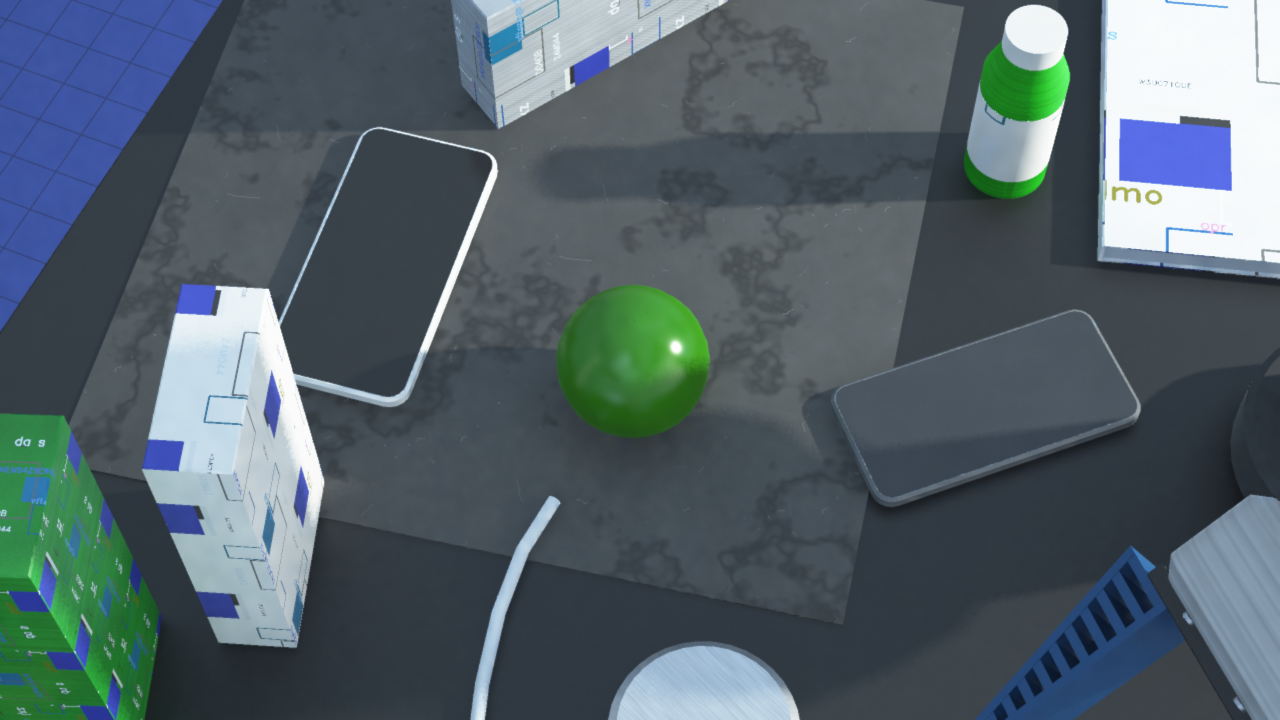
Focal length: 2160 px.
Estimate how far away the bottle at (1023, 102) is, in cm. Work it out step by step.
Real span ≈ 4.2 cm
Opposite edges: (978, 91), (1060, 111)
Span in pixels = √((1060 − 978)² + (111 − 91)²) = 84 px
Depth = focal length × real span / span in pixels = 2160 × 4.2 / 84 = 108.0 cm
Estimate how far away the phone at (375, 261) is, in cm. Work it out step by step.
Real span ≈ 7.7 cm
Opposite edges: (315, 238), (450, 291)
Span in pixels = √((450 − 315)² + (291 − 238)²) = 145 px
Depth = focal length × real span / span in pixels = 2160 × 7.7 / 145 = 114.7 cm
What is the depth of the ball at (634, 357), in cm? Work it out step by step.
Real span ≈ 7.1 cm
Opposite edges: (599, 429), (666, 294)
Span in pixels = √((666 − 599)² + (429 − 294)²) = 151 px
Depth = focal length × real span / span in pixels = 2160 × 7.1 / 151 = 101.6 cm
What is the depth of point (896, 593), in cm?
101.6
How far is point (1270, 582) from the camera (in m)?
0.622
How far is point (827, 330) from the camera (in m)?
1.088
